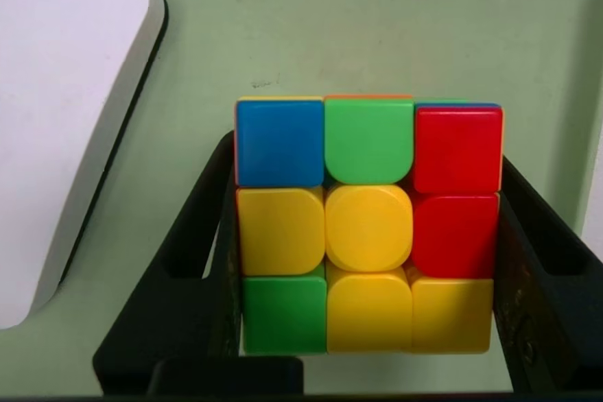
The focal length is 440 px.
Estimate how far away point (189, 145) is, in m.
0.16
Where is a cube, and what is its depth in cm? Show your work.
Pixel: (368, 223)
Endpoints: (325, 229), (413, 227)
Size in pixels = √((413 − 325)² + (229 − 227)²) = 88 px
Actual size ≈ 2.0 cm
Distance = focal length × actual size ÷ size in pixels = 440 × 2.0 ÷ 88 = 10.0 cm
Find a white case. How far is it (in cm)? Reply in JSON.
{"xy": [8, 141], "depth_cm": 13.1}
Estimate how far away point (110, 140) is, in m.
0.15
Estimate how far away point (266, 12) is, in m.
0.15
